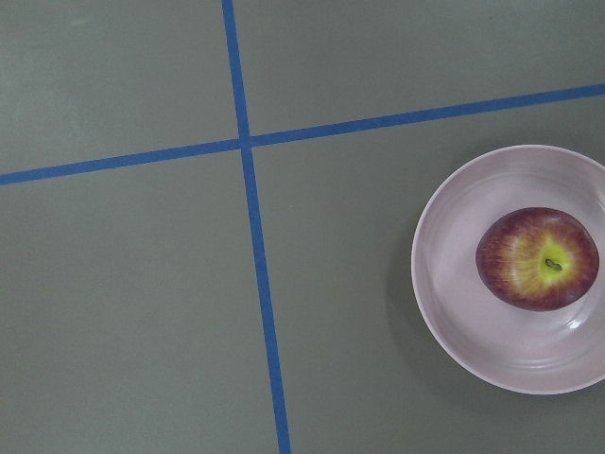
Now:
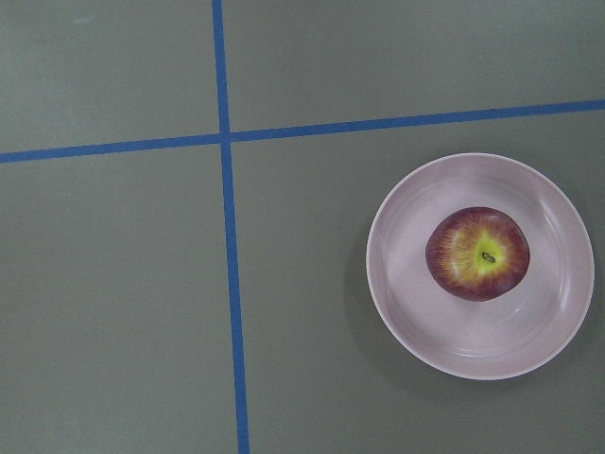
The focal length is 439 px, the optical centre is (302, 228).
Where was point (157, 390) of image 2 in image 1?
[191, 420]
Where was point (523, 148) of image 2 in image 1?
[575, 135]
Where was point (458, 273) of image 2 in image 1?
[520, 285]
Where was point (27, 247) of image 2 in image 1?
[40, 274]
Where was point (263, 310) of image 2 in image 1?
[299, 329]
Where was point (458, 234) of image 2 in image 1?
[518, 241]
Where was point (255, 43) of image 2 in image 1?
[271, 35]
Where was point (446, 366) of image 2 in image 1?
[505, 381]
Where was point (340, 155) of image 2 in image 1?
[373, 154]
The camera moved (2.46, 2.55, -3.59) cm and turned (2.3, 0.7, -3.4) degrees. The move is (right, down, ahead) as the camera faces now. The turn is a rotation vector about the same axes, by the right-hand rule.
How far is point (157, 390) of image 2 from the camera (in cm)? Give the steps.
Match in image 1: (191, 420)
Lens distortion: small
With the camera's turn undone = (191, 420) rotated by (-2.3, -0.7, 3.4) degrees = (171, 435)
Parallax in y = 435 − 390 = 45 px
Pixels from centre = 435 − 228 = 207 px
Depth = (focal length × move down − pixels from centre × move ahead) / parallax = (439 × 2.55 − 207 × (-3.59)) / 45 = (1119.45 − (-743.13)) / 45 = 1862.58 / 45 = 41.4 cm
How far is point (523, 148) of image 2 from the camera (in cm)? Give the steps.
Match in image 1: (575, 135)
Lens distortion: small
With the camera's turn undone = (575, 135) rotated by (-2.3, -0.7, 3.4) degrees = (570, 170)
Parallax in x = 570 − 523 = 47 px
Pixels from centre = 570 − 302 = 268 px
Depth = (focal length × move right − pixels from centre × move ahead) / parallax = (439 × 2.46 − 268 × (-3.59)) / 47 = (1079.94 − (-962.12)) / 47 = 2042.06 / 47 = 43.4 cm
